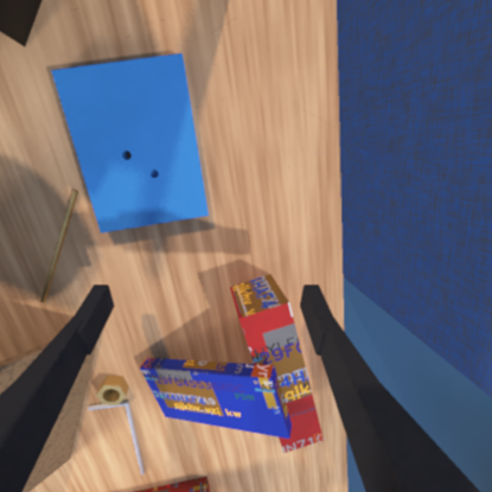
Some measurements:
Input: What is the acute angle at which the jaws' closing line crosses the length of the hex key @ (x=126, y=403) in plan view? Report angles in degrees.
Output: 87
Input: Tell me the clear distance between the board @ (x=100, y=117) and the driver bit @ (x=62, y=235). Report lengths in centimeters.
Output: 1
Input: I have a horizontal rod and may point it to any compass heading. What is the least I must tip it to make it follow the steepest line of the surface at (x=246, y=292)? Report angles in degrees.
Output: 90
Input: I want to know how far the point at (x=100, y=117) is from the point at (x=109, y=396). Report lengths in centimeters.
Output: 20
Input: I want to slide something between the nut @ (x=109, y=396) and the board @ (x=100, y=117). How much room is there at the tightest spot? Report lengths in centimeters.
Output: 12
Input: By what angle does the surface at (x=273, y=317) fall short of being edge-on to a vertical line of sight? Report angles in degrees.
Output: 90
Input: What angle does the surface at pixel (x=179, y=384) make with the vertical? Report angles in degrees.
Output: 62
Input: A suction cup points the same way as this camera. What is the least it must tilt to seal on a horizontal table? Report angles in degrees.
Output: 21
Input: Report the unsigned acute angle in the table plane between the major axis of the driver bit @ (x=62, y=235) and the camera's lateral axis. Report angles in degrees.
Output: 64
